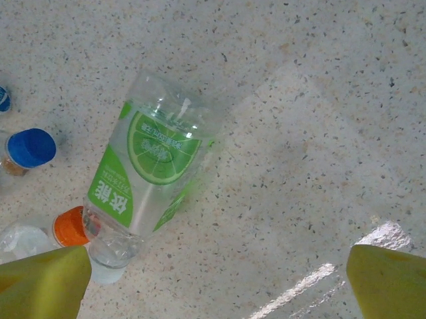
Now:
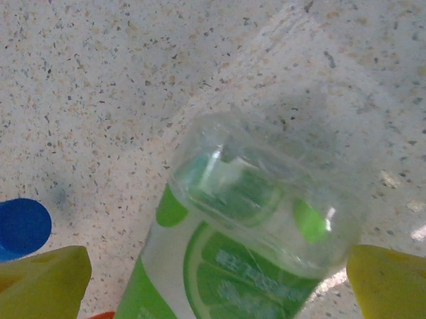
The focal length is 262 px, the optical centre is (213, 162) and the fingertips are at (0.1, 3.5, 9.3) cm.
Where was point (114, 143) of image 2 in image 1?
[102, 104]
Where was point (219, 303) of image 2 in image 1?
[142, 152]
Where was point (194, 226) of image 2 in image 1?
[133, 114]
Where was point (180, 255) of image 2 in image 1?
[126, 130]
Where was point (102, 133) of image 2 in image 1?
[95, 97]
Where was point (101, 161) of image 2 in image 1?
[93, 115]
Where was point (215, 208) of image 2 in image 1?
[143, 103]
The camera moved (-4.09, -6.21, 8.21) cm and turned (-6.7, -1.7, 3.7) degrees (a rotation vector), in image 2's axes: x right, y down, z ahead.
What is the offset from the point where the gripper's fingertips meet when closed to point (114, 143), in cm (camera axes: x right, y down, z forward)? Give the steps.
In image 1: (102, 104)
Lens distortion: small
With the camera's turn undone = (102, 104) rotated by (6.7, 1.7, -3.7) degrees = (103, 79)
Shift in y = 79 - 143 = -64 px
Pixels from centre = 79 - 162 = -83 px
Depth = (focal length * move down - pixels from centre * move ahead) / shift = (262 * (-6.21) - (-83) * 8.21) / (-64) = (-1627.02 - (-681.43)) / (-64) = -945.59 / (-64) = 14.8 cm
Right of the camera = (x - centre x) * depth / focal length = (114 - 213) * 14.8 / 262 = -5.6 cm
Down from the camera = (y - centre y) * depth / focal length = (143 - 162) * 14.8 / 262 = -1.1 cm
Offset = (right, down, depth) - fingertips = (-5.6, -1.1, 14.8) - (0.1, 3.5, 9.3) = (-5.7, -4.6, 5.5) cm
Between the fingers? no
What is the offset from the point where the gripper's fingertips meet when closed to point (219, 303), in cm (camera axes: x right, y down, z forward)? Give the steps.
In image 1: (142, 152)
Lens distortion: small
With the camera's turn undone = (142, 152) rotated by (6.7, 1.7, -3.7) degrees = (148, 126)
Shift in y = 126 - 303 = -177 px
Pixels from centre = 126 - 162 = -36 px
Depth = (focal length * move down - pixels from centre * move ahead) / shift = (262 * (-6.21) - (-36) * 8.21) / (-177) = (-1627.02 - (-295.56)) / (-177) = -1331.46 / (-177) = 7.5 cm
Right of the camera = (x - centre x) * depth / focal length = (219 - 213) * 7.5 / 262 = 0.2 cm
Down from the camera = (y - centre y) * depth / focal length = (303 - 162) * 7.5 / 262 = 4.0 cm
Offset = (right, down, depth) - fingertips = (0.2, 4.0, 7.5) - (0.1, 3.5, 9.3) = (0.1, 0.5, -1.8) cm
Between the fingers? yes
